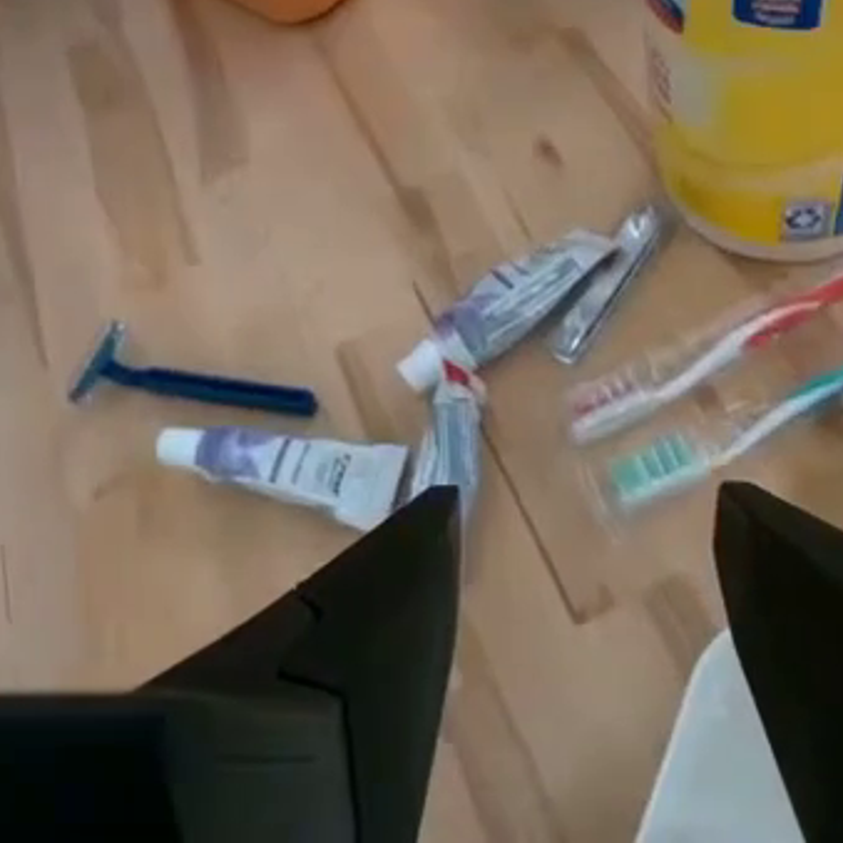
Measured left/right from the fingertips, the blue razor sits 113mm to the left.
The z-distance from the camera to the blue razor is 341mm.
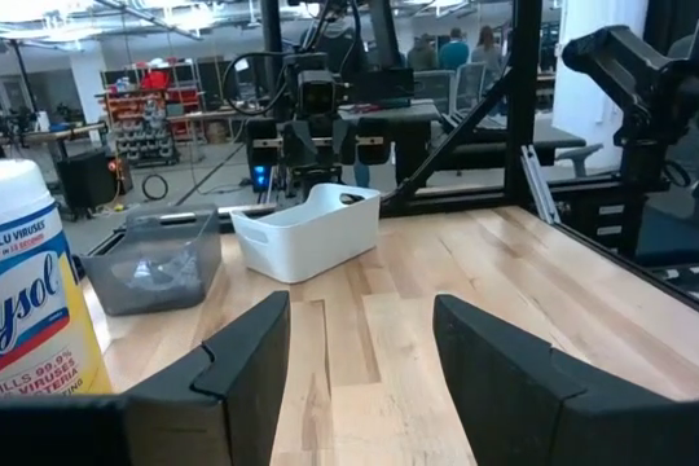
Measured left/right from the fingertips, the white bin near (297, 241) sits 45mm to the left.
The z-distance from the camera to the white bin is 514mm.
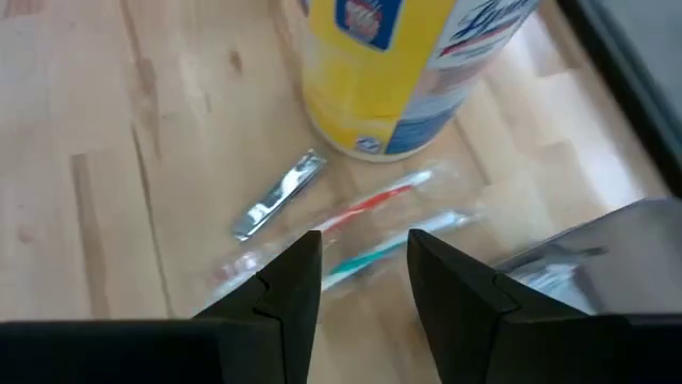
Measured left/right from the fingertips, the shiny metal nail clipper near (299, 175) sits 38mm to the left.
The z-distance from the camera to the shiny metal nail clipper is 241mm.
